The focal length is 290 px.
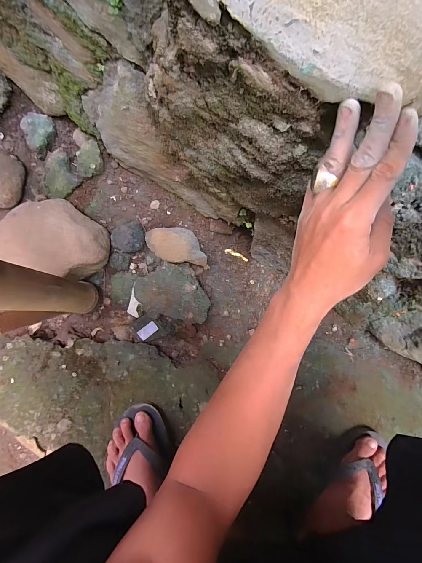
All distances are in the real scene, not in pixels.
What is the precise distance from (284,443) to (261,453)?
1.141 feet

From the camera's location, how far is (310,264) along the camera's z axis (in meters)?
0.260

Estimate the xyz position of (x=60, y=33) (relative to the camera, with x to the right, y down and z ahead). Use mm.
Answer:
(-236, -391, 449)

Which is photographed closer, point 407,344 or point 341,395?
point 407,344

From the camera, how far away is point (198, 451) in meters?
0.287

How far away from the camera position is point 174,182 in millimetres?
575

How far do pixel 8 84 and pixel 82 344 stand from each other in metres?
0.640

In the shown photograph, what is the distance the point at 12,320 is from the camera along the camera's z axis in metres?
0.420

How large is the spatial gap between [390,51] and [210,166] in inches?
10.11

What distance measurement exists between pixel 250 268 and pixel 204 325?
16.2 cm

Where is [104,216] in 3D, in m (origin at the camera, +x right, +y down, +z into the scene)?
(-0.243, -0.148, 0.651)

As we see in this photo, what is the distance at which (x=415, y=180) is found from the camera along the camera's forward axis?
0.301m

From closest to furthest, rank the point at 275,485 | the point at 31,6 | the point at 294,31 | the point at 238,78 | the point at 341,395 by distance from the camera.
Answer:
the point at 294,31 → the point at 238,78 → the point at 31,6 → the point at 275,485 → the point at 341,395

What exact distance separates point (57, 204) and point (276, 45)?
0.531 m

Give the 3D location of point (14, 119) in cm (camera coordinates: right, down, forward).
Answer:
(-48.7, -40.1, 70.8)

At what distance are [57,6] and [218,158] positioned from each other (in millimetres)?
319

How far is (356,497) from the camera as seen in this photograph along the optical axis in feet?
1.635

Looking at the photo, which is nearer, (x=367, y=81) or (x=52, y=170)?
(x=367, y=81)

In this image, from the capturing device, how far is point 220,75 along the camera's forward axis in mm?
285

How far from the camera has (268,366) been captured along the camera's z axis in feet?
0.900

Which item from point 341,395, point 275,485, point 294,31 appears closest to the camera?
point 294,31

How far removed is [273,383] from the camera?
0.274m

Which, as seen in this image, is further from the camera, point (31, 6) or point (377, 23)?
point (31, 6)
